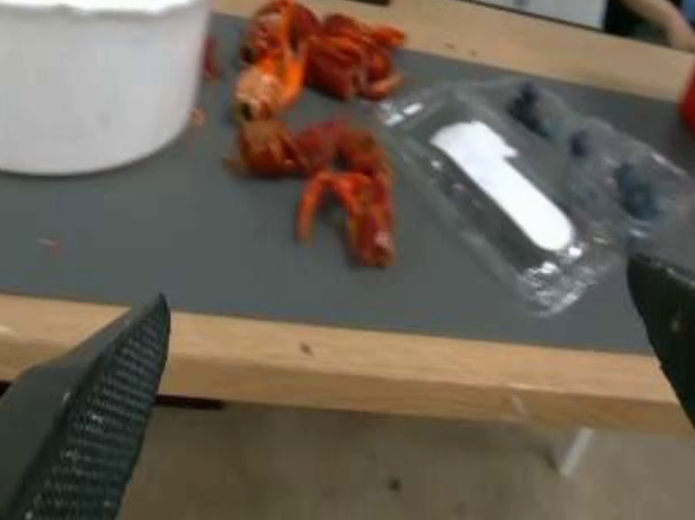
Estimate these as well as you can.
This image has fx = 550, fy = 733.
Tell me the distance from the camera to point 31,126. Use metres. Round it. 0.32 m
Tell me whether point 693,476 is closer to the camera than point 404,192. nope
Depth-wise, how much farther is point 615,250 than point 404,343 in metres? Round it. 0.08 m
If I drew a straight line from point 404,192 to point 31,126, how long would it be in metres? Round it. 0.25 m
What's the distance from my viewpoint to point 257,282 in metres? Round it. 0.32 m
